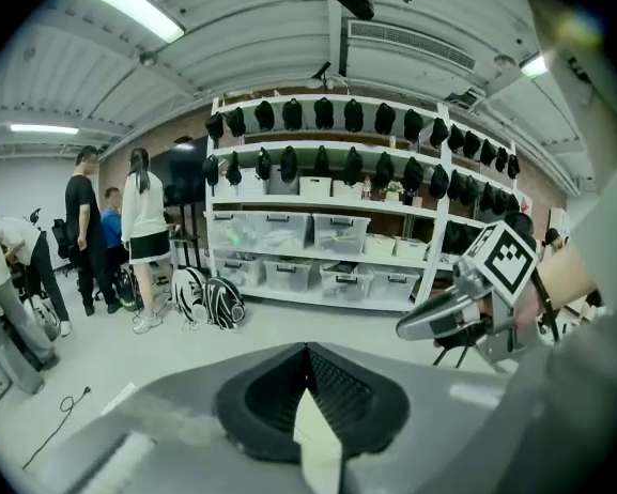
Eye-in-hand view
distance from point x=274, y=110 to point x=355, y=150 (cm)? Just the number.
76.1

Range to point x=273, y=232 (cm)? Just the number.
123.2

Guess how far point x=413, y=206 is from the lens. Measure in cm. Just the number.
116.1

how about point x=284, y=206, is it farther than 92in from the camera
no

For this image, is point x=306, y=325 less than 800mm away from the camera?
no

